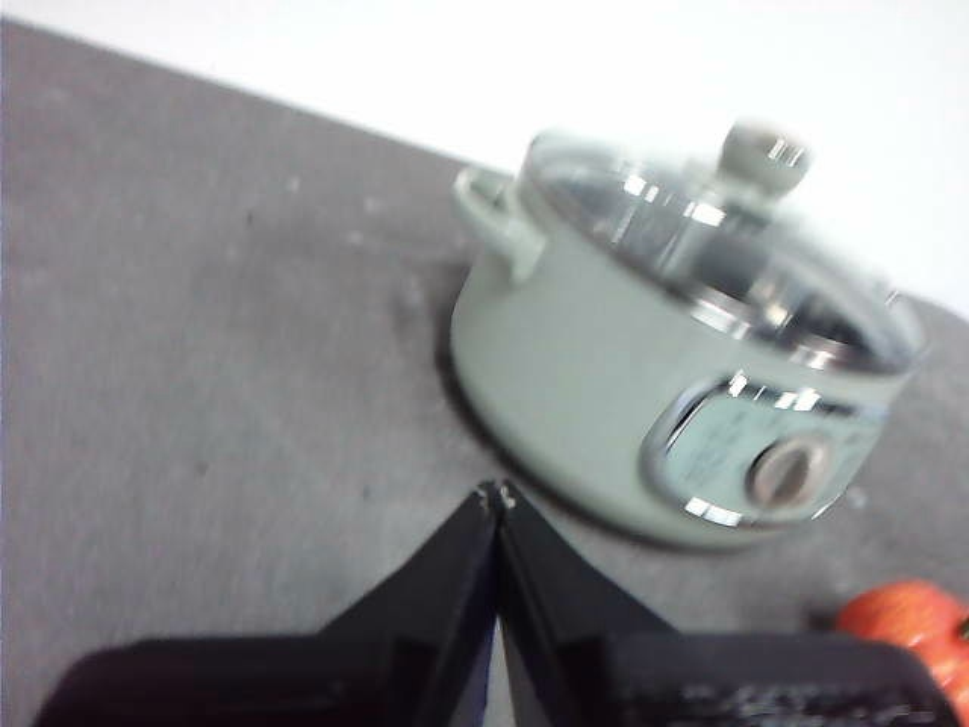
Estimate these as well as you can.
What's the spacing between the jaw tips and the orange pumpkin seen at (913, 614) in centimetres?
I'd put it at 29.7 cm.
Is the knob seen at (789, 473) left or right of the robot hand?
Confirmed: right.
Quick one: depth of the knob seen at (789, 473) in centimetres?
Maybe 31.1 cm.
